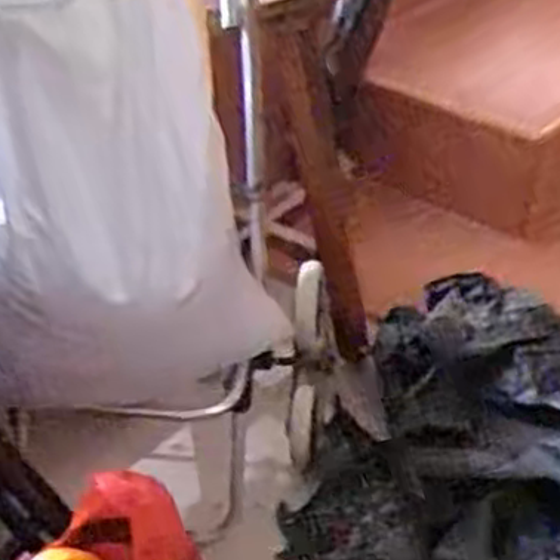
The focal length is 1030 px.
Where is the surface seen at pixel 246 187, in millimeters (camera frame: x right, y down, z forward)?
(-37, -102, 1210)

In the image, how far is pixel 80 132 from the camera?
97.4cm

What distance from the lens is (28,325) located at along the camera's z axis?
3.152ft

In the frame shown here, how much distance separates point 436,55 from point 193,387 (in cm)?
98.5

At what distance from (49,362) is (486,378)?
20.59 inches

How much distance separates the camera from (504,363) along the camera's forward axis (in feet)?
3.980

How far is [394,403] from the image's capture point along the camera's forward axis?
1255mm

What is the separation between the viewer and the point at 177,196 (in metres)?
1.050

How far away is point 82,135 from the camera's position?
3.197ft

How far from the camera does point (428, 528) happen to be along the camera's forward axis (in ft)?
3.669

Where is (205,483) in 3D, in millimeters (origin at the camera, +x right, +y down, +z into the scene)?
(-99, 268, 1345)

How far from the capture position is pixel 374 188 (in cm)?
173.7

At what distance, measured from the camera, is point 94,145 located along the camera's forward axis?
98.0 centimetres

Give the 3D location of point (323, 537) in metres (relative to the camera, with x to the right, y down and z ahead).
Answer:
(0.049, 0.289, 1.139)

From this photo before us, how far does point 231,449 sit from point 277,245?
274 millimetres

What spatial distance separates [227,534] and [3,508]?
278mm

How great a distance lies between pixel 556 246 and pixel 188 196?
92.5cm

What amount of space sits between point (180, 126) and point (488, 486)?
507mm
